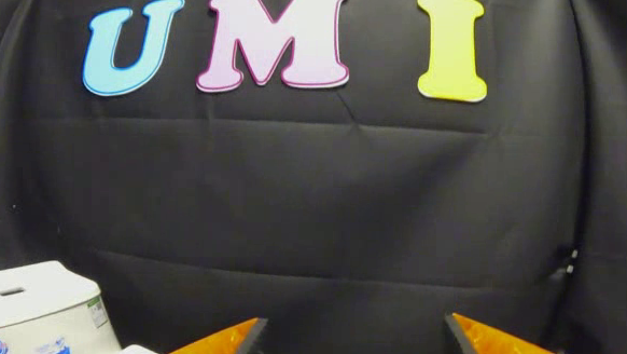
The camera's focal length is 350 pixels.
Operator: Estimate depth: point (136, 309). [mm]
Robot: 812 millimetres
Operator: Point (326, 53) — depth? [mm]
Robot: 778 millimetres
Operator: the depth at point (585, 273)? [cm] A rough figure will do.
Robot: 67 centimetres
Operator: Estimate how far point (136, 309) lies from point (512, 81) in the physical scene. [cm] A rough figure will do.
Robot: 118 centimetres
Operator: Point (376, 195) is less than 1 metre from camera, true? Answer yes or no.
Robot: Yes
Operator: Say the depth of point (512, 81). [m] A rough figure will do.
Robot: 0.73 metres
